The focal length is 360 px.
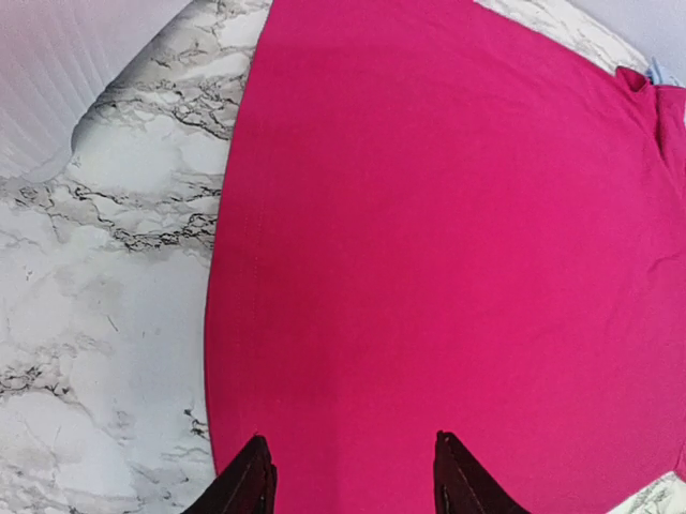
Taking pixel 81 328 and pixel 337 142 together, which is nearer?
pixel 81 328

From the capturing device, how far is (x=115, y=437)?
0.444ft

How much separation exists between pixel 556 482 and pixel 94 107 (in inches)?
15.04

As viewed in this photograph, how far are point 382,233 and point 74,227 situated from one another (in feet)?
0.54

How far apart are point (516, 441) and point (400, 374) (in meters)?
0.09

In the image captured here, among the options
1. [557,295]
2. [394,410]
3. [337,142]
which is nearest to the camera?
[394,410]

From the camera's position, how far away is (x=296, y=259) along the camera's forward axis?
0.581 ft

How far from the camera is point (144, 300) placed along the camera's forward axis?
0.15 metres

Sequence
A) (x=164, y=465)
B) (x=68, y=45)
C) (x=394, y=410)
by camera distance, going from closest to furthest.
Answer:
(x=68, y=45), (x=164, y=465), (x=394, y=410)

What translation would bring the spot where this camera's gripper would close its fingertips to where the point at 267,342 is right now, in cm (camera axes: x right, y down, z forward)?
(-4.0, -1.6, 7.2)

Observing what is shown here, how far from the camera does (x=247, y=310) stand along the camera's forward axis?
0.17 meters

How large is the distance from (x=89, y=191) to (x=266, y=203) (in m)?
0.10

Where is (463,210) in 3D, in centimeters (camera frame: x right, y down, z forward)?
(6.9, -3.3, 21.1)

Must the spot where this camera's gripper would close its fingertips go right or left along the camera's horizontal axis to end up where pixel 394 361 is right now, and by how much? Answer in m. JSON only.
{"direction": "right", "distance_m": 0.022}

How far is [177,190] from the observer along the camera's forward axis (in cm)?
16.8

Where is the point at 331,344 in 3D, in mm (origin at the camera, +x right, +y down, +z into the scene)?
(-9, 39, 174)

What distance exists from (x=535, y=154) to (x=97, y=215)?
0.29 meters

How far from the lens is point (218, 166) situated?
17.7 cm

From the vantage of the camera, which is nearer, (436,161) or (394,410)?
(394,410)

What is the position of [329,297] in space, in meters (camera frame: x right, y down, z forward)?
(-0.010, 0.016, 0.178)

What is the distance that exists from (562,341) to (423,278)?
0.11 m

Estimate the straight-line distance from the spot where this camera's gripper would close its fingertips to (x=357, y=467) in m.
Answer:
0.09

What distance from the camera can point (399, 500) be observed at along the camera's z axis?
164 mm

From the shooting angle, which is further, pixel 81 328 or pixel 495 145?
pixel 495 145

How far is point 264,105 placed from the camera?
0.19m

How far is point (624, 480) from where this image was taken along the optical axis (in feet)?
0.69

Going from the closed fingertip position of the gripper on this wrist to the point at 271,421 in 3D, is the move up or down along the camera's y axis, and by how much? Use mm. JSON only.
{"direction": "down", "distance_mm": 21}
